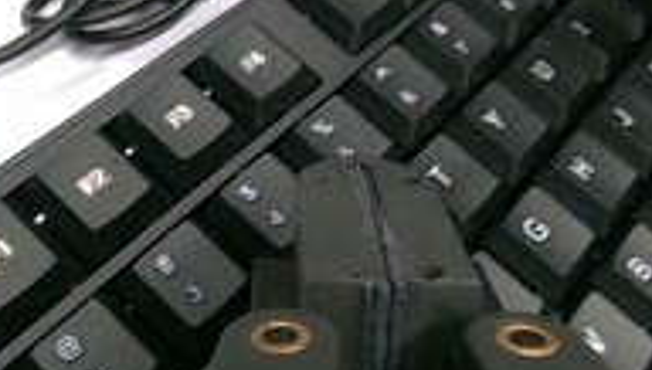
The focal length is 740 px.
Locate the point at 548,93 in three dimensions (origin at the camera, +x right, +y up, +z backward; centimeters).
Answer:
(4.5, 1.9, -15.2)

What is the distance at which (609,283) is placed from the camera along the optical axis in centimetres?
13.4

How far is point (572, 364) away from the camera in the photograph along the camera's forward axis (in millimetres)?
67

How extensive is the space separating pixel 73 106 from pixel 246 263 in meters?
0.055

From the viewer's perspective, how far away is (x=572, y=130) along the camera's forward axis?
156 millimetres

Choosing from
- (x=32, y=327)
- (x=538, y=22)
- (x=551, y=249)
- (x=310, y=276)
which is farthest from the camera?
(x=538, y=22)

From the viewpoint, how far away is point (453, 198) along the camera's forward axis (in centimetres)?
13.4

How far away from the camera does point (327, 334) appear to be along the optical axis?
0.229ft

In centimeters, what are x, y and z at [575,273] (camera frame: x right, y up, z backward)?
(4.5, -1.6, -13.5)

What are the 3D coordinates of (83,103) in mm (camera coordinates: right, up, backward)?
(-50, 17, -149)

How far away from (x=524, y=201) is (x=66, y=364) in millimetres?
84

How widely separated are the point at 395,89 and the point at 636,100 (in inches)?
2.14

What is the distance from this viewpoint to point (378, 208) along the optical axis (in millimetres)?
94

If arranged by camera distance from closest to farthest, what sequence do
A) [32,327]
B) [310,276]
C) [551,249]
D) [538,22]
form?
[310,276], [32,327], [551,249], [538,22]

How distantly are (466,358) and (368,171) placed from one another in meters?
0.040

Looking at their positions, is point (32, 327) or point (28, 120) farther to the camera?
point (28, 120)

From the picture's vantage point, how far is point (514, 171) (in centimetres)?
14.2

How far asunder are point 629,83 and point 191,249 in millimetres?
102

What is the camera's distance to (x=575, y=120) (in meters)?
0.159

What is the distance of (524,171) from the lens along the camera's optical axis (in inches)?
5.72

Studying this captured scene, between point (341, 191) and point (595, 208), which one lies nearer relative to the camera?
point (341, 191)

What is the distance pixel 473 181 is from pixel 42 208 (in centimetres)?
7.5

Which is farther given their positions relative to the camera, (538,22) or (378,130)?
(538,22)
